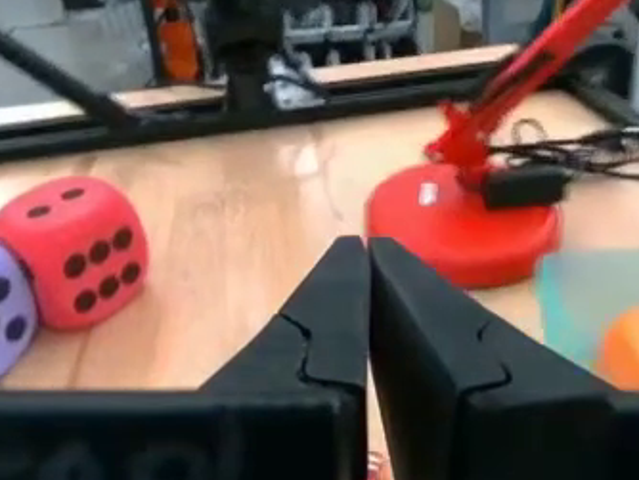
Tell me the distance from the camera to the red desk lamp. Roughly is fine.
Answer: 17 inches.
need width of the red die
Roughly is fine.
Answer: 3 inches.
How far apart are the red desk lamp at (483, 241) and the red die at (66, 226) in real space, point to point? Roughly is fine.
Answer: 11 inches.
